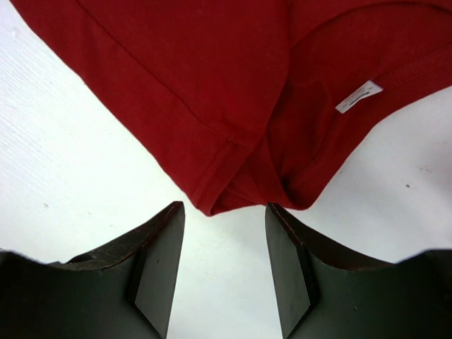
From the camera's view, to sweep the white label at (369, 88) away from the gripper, do you sweep to the left?
no
In a 180-degree rotated copy of this photo, is the gripper to the right of the white label at (369, 88)?
yes
